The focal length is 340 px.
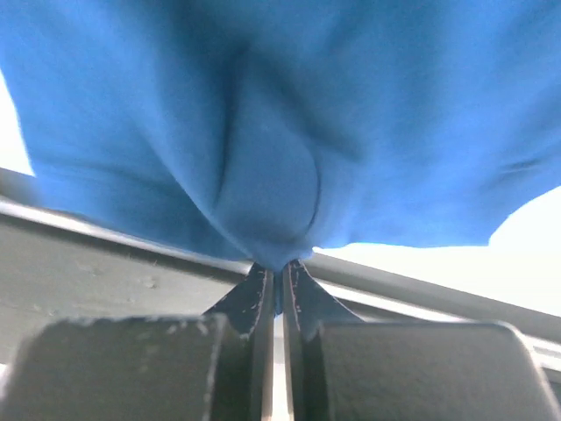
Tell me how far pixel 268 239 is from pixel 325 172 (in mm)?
43

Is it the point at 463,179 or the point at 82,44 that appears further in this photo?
the point at 463,179

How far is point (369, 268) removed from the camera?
203 millimetres

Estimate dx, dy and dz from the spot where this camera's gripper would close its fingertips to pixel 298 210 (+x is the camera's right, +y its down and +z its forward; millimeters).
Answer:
(10, -20, 17)

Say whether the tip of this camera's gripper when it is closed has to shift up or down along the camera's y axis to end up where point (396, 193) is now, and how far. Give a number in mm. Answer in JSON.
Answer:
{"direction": "up", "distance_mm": 28}

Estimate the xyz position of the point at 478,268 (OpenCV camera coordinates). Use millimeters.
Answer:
(117, 32, 201)

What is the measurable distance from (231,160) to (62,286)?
14.4 cm

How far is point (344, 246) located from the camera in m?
0.193

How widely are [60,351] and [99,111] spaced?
14.0 centimetres

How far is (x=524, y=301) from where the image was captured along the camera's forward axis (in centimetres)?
21.4

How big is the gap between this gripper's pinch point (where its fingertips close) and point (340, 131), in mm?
61

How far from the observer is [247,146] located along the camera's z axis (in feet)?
0.492

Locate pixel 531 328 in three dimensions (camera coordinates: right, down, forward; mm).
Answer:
(167, 76, 226)

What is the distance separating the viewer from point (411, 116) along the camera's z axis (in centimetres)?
14.5

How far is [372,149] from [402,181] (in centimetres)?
2.3

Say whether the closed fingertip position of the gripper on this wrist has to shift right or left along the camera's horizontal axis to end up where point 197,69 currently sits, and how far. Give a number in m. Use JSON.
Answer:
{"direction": "left", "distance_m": 0.032}

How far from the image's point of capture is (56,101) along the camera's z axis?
144mm

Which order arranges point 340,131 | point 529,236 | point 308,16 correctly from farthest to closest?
point 529,236 → point 340,131 → point 308,16

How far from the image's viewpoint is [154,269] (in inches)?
7.97

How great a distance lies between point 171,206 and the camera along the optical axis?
0.175 meters

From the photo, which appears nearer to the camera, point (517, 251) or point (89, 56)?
point (89, 56)

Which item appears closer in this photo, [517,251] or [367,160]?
[367,160]

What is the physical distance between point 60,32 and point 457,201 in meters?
0.186

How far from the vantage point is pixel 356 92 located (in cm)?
14.0

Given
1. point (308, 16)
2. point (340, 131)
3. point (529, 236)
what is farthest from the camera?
point (529, 236)

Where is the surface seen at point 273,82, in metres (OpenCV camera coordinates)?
(-0.004, -0.055, 0.140)

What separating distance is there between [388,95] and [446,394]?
0.435 ft
